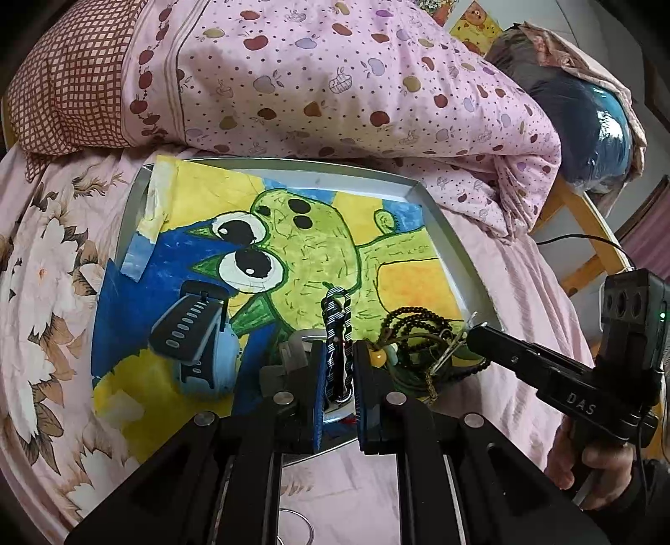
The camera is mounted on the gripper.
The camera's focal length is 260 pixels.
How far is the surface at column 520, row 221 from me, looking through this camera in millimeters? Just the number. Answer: 399
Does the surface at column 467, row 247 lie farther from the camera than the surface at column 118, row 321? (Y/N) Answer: Y.
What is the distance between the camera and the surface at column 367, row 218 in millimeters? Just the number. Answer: 292
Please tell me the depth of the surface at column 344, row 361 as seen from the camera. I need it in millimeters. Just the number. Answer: 118
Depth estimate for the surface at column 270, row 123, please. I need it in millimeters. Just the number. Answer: 216
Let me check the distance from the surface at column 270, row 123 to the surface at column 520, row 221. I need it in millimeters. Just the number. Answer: 465
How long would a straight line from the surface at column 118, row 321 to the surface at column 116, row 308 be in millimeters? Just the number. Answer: 8
